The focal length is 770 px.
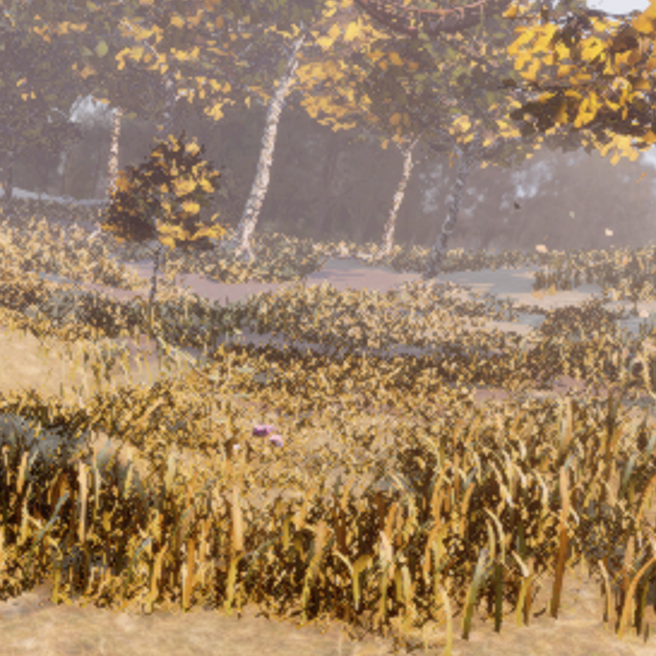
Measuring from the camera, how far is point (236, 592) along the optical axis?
8.99 meters

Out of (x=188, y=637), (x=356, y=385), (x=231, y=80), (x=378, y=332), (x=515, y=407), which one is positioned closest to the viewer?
(x=188, y=637)

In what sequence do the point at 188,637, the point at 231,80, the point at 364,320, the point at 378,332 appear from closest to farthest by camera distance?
the point at 188,637 → the point at 378,332 → the point at 364,320 → the point at 231,80

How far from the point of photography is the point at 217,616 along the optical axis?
8568mm

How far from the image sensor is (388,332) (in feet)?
101

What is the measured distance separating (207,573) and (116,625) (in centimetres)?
194

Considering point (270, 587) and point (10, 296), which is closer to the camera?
point (270, 587)

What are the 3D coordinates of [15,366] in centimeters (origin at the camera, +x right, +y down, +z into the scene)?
(-943, 113, 2201)

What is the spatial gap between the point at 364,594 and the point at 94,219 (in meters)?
75.2

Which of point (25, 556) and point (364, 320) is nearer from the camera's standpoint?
point (25, 556)

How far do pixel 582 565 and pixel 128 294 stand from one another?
109 ft

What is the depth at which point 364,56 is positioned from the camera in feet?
182

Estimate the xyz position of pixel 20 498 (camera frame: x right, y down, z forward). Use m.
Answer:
(-4.26, 2.36, 9.90)

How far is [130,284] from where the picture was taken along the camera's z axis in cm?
4236

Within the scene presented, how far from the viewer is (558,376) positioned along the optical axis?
2370 cm

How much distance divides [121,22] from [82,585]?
60.3 meters

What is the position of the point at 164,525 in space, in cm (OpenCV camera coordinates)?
(-223, 271, 1009)

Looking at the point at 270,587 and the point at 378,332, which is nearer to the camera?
the point at 270,587

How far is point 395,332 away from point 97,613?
2369cm

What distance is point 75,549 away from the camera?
31.9ft

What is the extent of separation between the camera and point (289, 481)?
47.0 feet

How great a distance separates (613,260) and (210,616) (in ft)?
160

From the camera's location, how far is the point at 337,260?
63.5 m
